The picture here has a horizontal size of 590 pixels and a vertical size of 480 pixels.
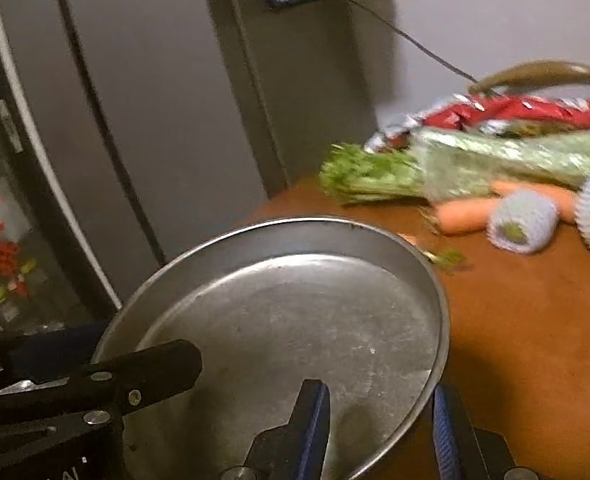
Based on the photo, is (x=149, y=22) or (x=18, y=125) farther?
(x=18, y=125)

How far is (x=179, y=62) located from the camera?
0.899 meters

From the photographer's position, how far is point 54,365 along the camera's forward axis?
158mm

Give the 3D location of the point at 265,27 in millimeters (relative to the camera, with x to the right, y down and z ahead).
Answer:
(-84, -483, 949)

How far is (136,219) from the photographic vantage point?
129.1 centimetres

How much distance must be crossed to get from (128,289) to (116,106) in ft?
2.413

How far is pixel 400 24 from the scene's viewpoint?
1268 millimetres

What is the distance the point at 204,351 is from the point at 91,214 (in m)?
1.406

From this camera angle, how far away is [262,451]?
88 millimetres

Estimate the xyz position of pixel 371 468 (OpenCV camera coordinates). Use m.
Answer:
(0.019, 0.061, 0.108)

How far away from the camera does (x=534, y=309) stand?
0.300 m

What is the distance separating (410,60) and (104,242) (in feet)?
3.877

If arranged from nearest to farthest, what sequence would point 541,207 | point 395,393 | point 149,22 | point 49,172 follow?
point 395,393 < point 541,207 < point 149,22 < point 49,172

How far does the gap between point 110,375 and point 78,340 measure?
5.5 centimetres

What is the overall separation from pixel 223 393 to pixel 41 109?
1458mm

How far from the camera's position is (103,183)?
128.5 cm

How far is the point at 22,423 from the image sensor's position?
3.38 inches

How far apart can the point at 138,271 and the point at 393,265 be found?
4.631ft

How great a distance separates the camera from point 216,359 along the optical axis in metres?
0.179

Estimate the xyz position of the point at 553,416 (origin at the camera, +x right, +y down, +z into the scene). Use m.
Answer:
(0.151, 0.105, 0.219)

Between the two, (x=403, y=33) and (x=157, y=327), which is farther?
(x=403, y=33)

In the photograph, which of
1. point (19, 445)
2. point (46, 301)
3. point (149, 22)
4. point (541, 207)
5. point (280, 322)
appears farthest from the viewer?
point (46, 301)

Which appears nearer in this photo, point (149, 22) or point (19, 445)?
point (19, 445)
